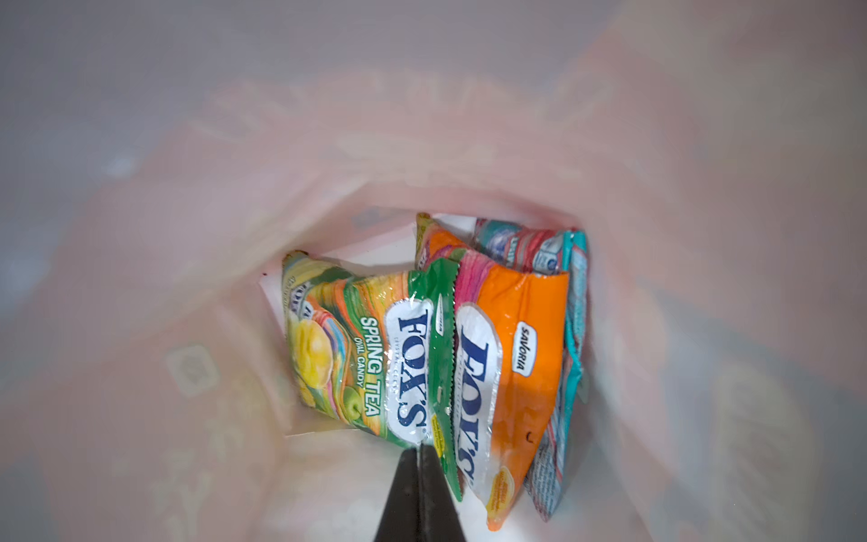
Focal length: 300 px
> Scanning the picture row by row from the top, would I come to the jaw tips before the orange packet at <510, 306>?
No.
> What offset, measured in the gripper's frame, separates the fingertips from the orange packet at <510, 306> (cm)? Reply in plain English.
Shift 3.8 cm right, 2.8 cm up and 4.4 cm forward.
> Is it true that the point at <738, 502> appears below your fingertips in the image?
Yes.
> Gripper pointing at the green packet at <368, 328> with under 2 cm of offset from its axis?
no
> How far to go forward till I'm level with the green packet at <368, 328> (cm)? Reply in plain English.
Approx. 9.6 cm.
